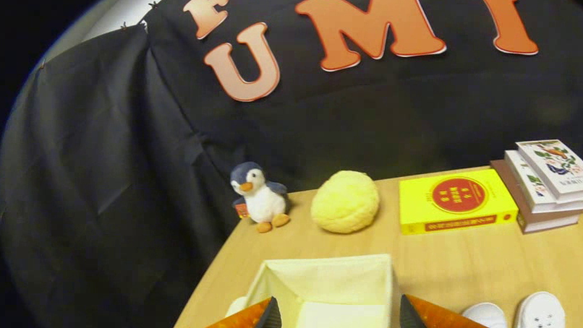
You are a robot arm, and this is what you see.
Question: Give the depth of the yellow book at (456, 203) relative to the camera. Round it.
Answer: 41 centimetres

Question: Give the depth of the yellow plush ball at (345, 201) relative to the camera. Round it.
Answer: 49 centimetres

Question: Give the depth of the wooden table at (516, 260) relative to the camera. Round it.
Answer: 24 centimetres

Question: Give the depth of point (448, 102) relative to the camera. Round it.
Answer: 55 centimetres

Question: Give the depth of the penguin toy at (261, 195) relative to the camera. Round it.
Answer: 66 centimetres

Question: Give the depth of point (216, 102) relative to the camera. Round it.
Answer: 93 centimetres

